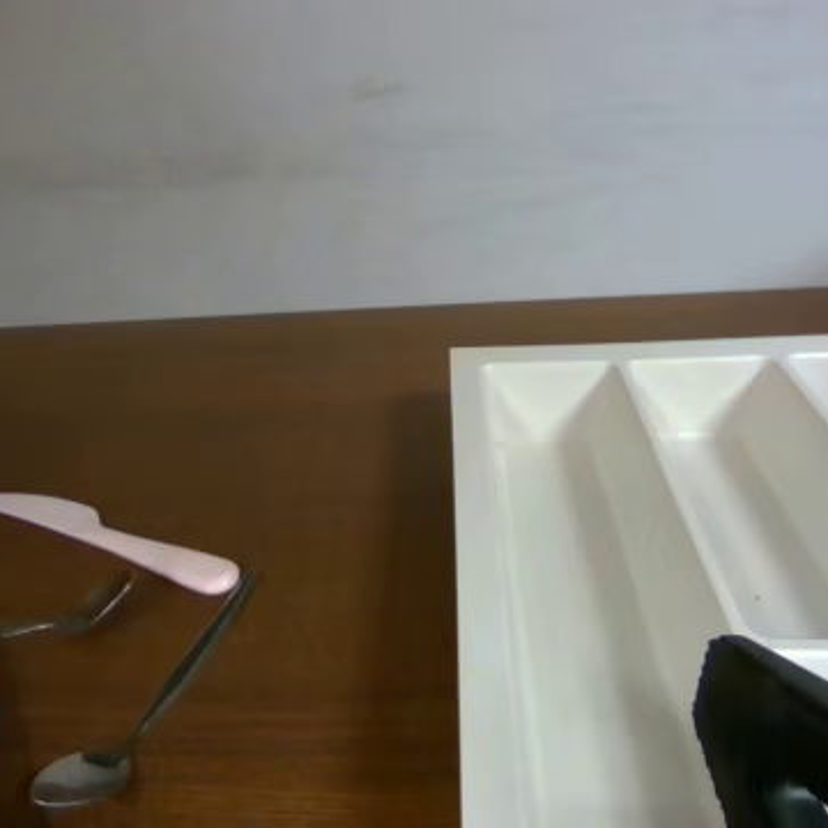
[request] Nearest to the fingers out of the tray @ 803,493 and the grey metal spoon @ 83,778?
[reply] The grey metal spoon.
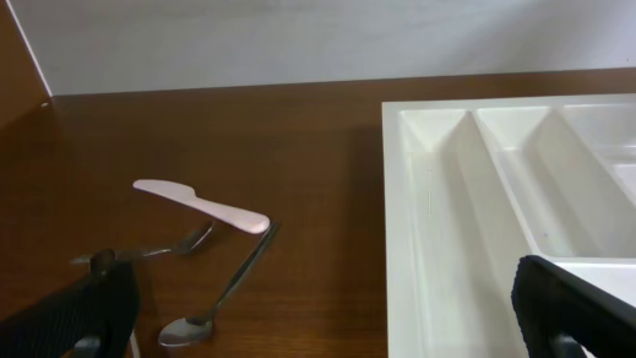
[request] Nearest to the fingers out of the grey metal spoon @ 189,329 and the pale pink plastic knife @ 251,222?
[reply] The grey metal spoon.
